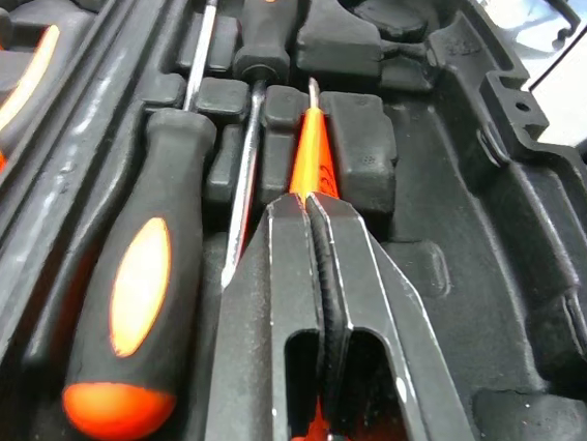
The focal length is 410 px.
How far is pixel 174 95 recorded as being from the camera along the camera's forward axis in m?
0.14

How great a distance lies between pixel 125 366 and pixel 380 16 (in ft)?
0.64

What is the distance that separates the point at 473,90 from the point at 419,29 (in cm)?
6.4

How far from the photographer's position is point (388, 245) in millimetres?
130

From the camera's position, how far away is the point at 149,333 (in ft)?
0.27

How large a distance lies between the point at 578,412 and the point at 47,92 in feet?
0.57

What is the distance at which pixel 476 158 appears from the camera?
0.14 m

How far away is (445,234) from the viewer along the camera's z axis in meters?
0.14

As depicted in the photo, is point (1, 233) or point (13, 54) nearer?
point (1, 233)

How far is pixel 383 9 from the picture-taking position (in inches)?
8.13

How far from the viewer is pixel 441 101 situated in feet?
0.56

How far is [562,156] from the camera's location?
0.12m

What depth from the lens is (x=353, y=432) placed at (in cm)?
6.3

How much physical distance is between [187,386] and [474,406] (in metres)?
0.07

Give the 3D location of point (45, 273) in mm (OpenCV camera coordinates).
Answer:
(-56, 12, 89)

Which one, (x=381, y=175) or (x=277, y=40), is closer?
(x=381, y=175)

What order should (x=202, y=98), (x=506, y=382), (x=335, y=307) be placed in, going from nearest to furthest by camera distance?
1. (x=335, y=307)
2. (x=506, y=382)
3. (x=202, y=98)

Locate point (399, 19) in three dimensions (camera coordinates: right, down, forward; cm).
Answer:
(5.2, -10.0, 20.3)

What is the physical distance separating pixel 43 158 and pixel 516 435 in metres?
0.14

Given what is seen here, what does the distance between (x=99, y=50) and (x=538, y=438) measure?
0.18m

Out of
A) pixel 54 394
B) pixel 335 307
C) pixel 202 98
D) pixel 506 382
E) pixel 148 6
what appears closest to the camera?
pixel 335 307

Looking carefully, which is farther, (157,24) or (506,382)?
(157,24)

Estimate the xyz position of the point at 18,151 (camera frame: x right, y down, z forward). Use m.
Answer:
(-0.073, -0.018, 0.105)
